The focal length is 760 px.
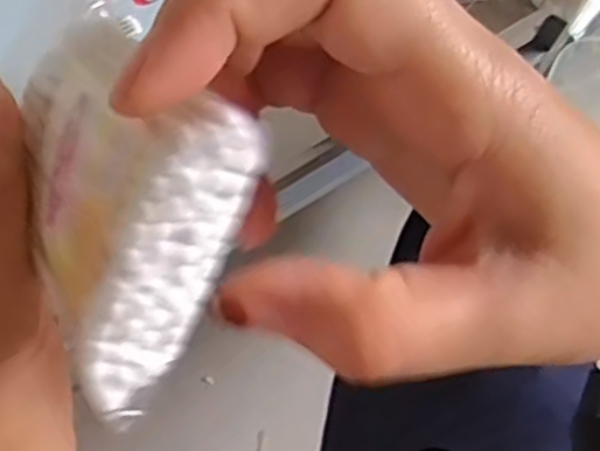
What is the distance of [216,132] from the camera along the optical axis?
0.126m

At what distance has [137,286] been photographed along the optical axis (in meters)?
0.134

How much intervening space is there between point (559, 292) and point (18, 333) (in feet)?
0.367

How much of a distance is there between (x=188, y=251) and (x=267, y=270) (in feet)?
0.062

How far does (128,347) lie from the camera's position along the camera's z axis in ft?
0.456

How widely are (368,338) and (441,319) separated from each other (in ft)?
0.049

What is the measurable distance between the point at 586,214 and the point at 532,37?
849 mm

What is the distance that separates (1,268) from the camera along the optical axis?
0.164 m

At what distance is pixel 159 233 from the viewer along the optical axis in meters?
0.131

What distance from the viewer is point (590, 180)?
0.500 ft

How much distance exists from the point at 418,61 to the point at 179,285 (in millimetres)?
59

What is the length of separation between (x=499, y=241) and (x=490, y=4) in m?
0.625

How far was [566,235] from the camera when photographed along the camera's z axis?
15.2cm

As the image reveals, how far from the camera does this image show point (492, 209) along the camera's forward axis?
0.151 meters

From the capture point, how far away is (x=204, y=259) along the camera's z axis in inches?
5.50

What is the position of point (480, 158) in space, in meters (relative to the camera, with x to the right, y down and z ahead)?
(0.034, -0.013, 0.144)

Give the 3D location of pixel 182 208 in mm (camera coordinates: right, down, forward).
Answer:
(-20, -3, 130)

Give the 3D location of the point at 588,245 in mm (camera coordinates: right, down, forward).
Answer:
(58, 4, 154)
